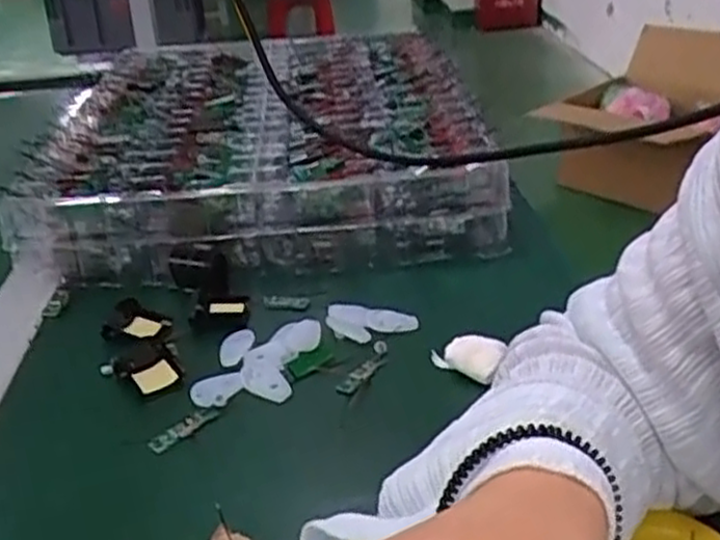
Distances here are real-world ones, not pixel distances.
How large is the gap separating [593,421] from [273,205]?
39.9 cm

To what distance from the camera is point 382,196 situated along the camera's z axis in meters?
0.628

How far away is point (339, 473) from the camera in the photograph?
470mm

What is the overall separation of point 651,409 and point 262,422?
0.238 meters

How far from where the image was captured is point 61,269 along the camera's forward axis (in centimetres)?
62.6

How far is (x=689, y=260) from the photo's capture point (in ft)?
0.967

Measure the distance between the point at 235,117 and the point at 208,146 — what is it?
91mm

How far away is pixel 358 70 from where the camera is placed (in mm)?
920

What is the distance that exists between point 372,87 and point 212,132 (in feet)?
0.625

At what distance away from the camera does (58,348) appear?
21.49 inches

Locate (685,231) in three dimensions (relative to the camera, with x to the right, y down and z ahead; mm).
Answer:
(120, -14, 296)

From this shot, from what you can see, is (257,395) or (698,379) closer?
(698,379)

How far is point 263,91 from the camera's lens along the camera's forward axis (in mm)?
869

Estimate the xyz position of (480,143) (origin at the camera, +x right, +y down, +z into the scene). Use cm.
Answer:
(9.9, -10.4, 65.1)

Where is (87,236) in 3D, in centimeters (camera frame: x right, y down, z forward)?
(-21.7, -2.7, 62.1)

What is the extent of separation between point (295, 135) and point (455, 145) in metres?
0.164

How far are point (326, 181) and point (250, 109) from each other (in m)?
0.248

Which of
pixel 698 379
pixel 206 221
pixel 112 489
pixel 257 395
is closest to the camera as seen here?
pixel 698 379

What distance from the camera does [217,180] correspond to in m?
0.655

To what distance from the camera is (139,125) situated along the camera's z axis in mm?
799

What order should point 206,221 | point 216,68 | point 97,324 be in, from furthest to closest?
point 216,68 → point 206,221 → point 97,324

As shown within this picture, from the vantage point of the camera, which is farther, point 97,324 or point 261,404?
point 97,324

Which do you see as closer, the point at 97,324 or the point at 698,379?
the point at 698,379
